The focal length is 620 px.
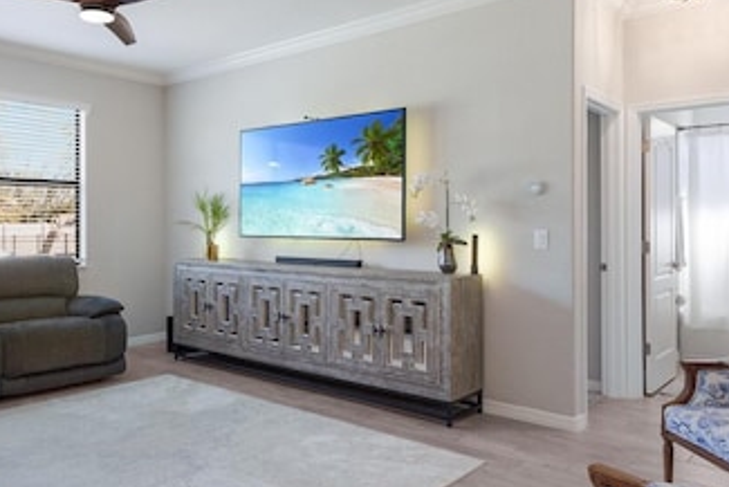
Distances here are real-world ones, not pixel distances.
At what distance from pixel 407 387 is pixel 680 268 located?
2.89 m

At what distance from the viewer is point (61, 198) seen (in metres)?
5.56

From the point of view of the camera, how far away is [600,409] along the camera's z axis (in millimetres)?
4613

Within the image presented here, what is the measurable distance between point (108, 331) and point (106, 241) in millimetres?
1450

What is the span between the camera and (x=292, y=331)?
475 cm

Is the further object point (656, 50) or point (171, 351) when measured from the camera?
point (171, 351)

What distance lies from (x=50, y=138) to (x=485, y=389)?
437 centimetres

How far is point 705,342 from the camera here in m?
5.91

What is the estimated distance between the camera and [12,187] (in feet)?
16.9

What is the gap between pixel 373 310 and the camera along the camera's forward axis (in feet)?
14.3

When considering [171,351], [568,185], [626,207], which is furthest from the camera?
[171,351]

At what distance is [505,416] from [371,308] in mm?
1131

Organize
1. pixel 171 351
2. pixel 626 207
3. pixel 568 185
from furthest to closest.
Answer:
pixel 171 351
pixel 626 207
pixel 568 185

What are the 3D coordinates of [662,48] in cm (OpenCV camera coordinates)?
(200, -135, 468)

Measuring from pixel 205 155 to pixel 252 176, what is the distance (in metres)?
0.83

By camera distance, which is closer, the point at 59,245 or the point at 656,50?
the point at 656,50

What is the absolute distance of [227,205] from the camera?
231 inches

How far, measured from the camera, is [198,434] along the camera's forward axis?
3601mm

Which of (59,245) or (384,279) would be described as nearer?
(384,279)

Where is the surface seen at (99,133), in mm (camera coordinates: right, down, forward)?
(-2633, -1089, 5756)

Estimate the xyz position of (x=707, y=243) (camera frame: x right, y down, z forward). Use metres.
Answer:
(2.80, 0.00, 5.76)

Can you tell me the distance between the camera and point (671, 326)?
5668 mm

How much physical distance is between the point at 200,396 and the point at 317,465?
1.47 metres
